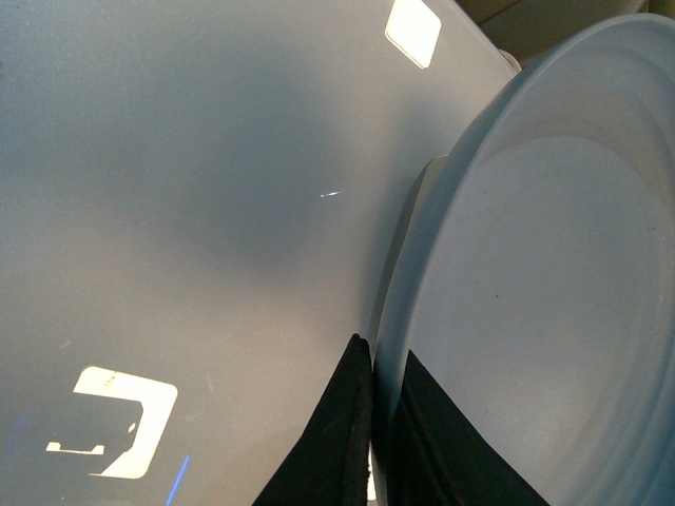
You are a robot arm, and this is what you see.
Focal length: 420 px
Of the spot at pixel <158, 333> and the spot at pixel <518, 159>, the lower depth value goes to the spot at pixel <518, 159>.
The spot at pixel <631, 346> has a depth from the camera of 17.9 centimetres.
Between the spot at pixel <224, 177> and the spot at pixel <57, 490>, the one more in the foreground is the spot at pixel <57, 490>.
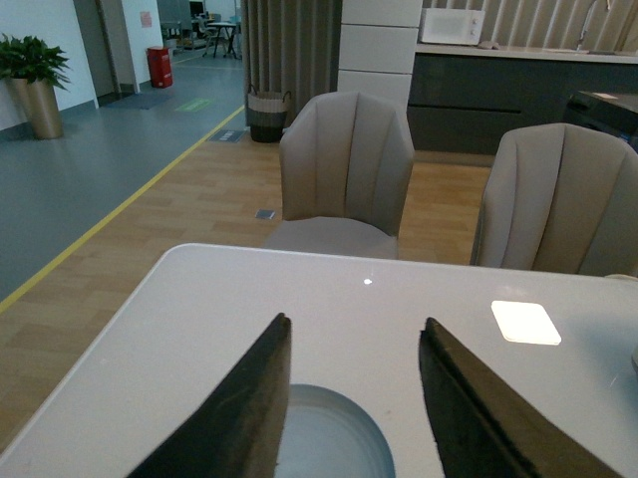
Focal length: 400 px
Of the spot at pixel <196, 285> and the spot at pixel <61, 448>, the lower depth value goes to the spot at pixel <61, 448>.
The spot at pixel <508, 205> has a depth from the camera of 95.8 centimetres.
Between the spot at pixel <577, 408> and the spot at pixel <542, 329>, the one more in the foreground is the spot at pixel <577, 408>.
